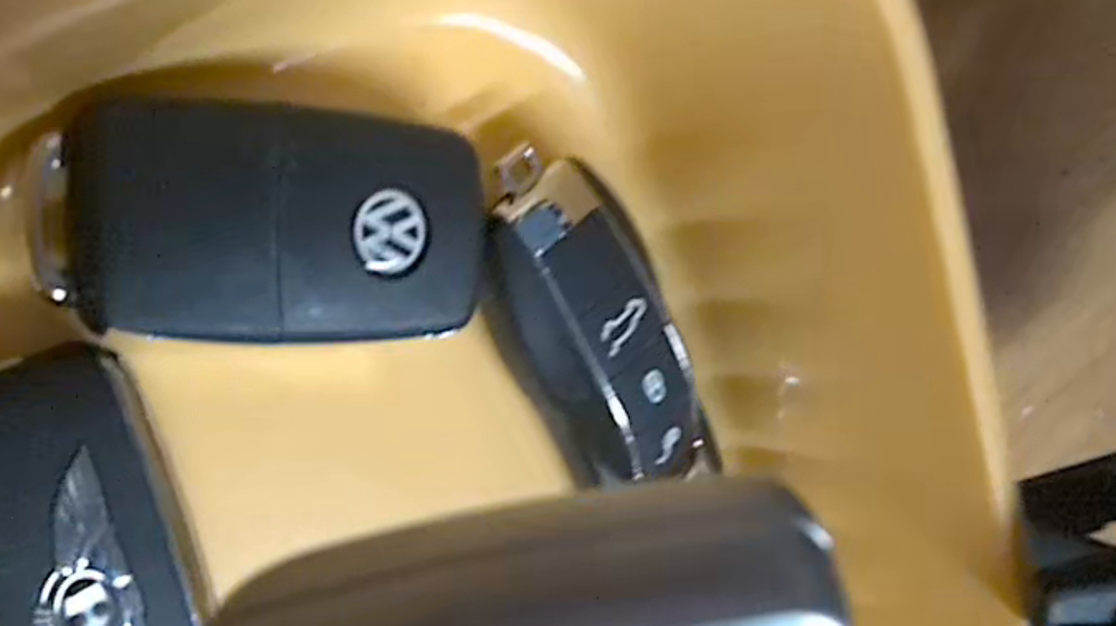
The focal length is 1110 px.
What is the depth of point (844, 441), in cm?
20.1
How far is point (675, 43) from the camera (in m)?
0.183
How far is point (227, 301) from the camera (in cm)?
16.1
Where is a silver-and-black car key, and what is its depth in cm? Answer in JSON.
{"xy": [591, 336], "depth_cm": 19.1}
